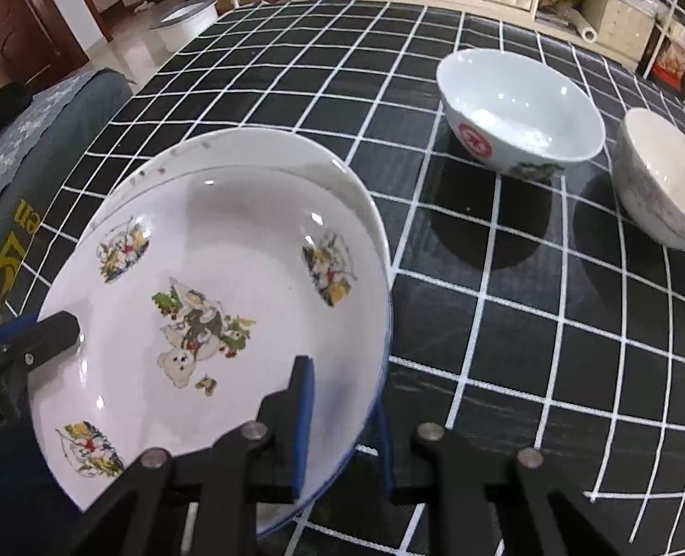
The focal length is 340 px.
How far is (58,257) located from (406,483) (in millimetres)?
311

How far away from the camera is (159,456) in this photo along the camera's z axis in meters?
0.06

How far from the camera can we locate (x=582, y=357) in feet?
0.47

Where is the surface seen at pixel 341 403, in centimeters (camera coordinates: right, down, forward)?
(0.0, 4.3, 10.7)

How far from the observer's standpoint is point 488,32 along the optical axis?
0.28 metres

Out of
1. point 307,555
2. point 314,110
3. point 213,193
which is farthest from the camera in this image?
point 314,110

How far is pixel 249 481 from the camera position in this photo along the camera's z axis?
0.203 feet

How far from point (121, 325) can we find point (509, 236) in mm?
224

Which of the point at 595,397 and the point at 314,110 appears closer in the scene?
the point at 595,397

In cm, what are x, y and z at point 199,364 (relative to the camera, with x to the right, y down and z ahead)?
(-6.8, 4.1, 14.4)

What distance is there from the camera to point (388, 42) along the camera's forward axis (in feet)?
0.91

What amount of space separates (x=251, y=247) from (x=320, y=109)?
14.3 cm

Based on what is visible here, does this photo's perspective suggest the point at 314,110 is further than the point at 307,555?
Yes

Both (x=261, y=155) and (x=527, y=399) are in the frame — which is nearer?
(x=527, y=399)

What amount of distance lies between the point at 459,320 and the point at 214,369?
12.2cm

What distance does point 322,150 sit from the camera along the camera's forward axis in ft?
0.51

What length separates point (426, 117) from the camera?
22.4 centimetres

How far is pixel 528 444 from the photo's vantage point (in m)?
0.13

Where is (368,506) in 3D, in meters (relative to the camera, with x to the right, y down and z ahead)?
(0.012, 0.107, 0.128)

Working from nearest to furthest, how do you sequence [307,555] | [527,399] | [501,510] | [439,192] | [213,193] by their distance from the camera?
[501,510]
[307,555]
[527,399]
[213,193]
[439,192]

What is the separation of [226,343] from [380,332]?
0.251 ft

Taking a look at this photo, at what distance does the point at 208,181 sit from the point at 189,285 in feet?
0.18

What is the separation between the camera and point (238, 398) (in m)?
0.13
